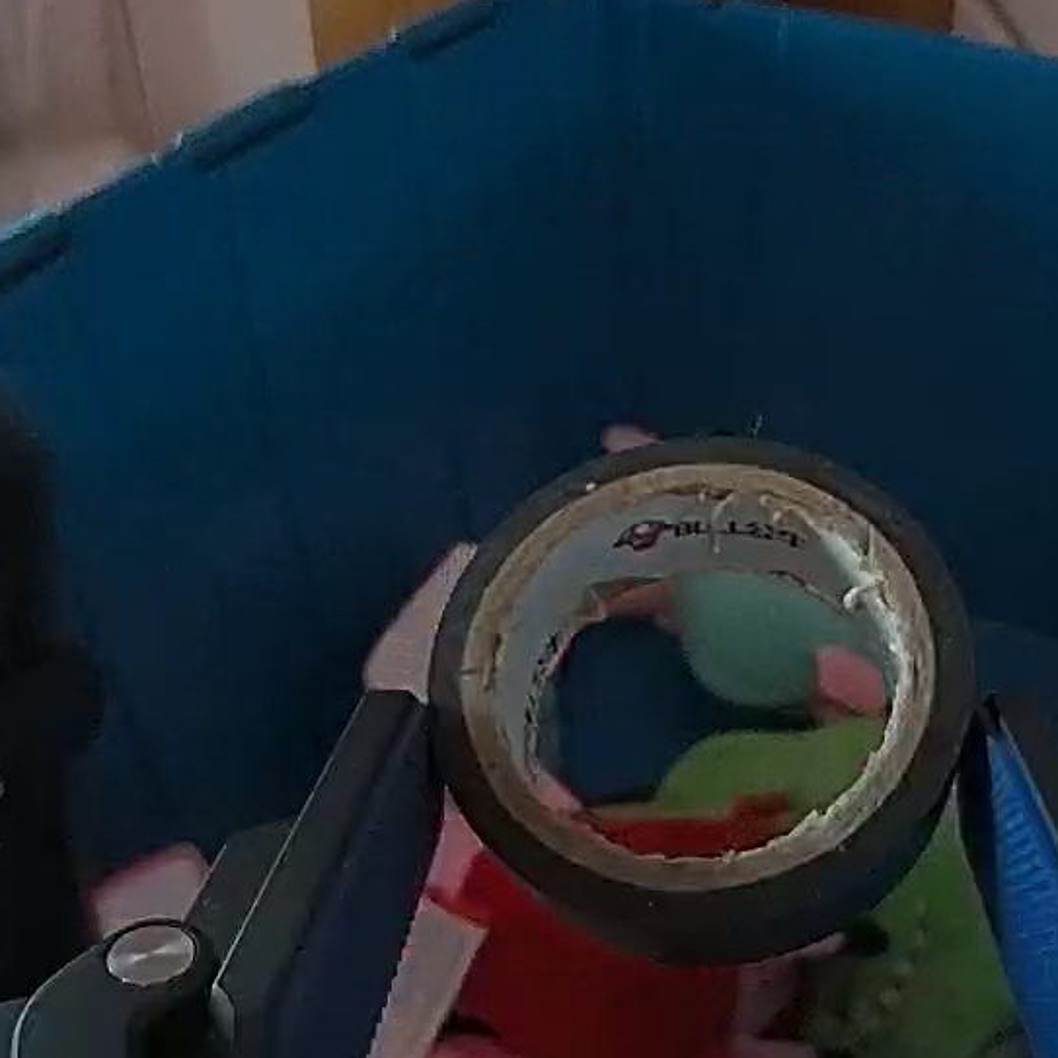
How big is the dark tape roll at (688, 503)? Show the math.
Real size ≈ 5.5 cm
Edge pixels: (543, 895), (870, 487)
Apparent size = √((870 - 543)² + (895 - 487)²) = 523 px
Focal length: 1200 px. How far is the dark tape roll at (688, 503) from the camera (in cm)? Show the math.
Depth = focal length · real size / apparent size = 1200 · 5.5 / 523 = 12.6 cm
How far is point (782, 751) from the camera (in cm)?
49.4
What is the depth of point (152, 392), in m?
0.372
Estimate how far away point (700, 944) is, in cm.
10.8
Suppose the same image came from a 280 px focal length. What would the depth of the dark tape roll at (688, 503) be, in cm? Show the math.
Depth = focal length · real size / apparent size = 280 · 5.5 / 523 = 2.9 cm
